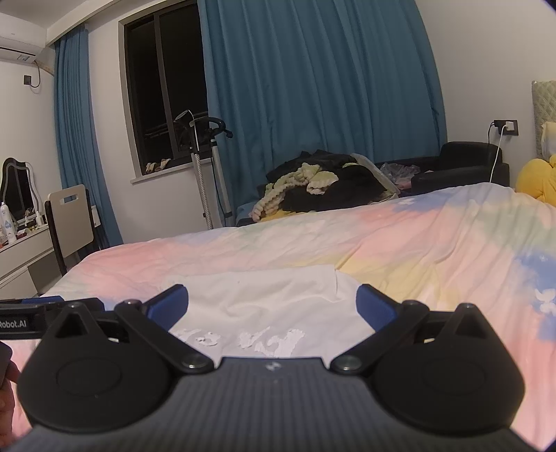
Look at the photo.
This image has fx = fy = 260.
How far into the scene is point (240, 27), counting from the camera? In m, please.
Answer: 1.37
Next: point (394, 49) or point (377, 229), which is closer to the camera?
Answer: point (377, 229)
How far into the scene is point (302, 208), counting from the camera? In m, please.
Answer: 1.34
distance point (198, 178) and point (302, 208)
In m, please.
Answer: 0.59
